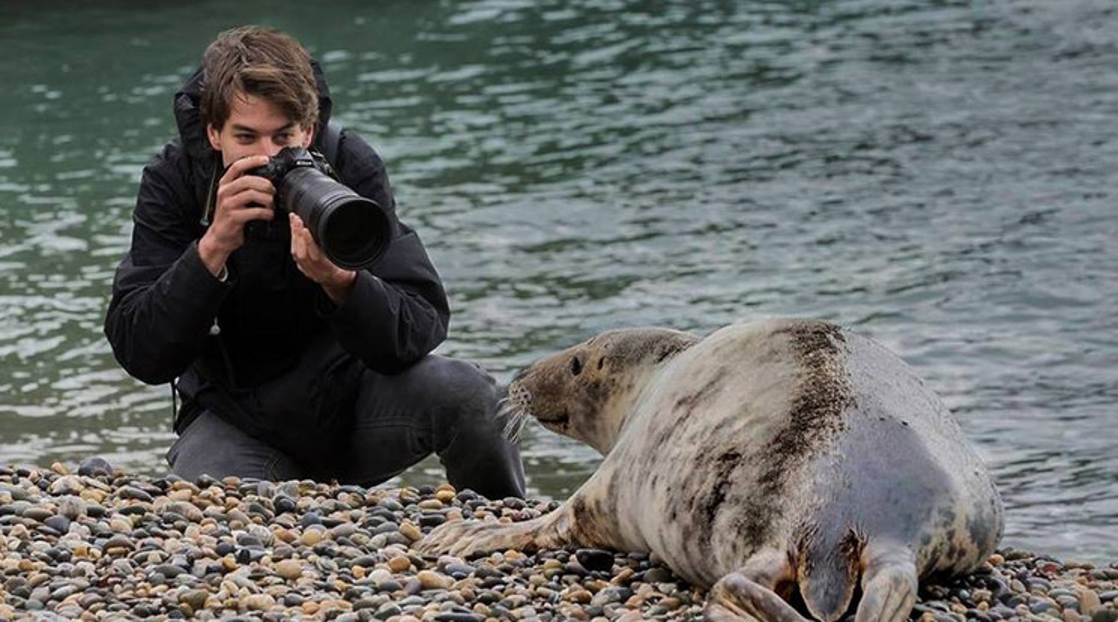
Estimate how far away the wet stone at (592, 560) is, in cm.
1048.4
